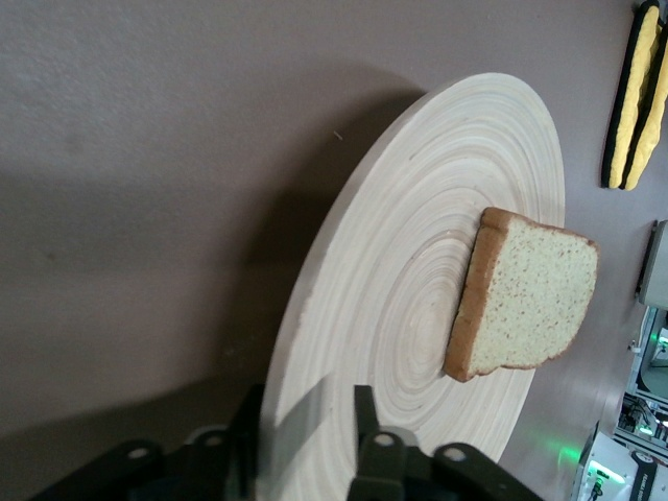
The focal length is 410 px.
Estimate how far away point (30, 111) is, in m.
0.099
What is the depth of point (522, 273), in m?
0.264
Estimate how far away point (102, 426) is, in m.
0.129
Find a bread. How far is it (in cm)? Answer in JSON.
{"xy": [529, 284], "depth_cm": 27.2}
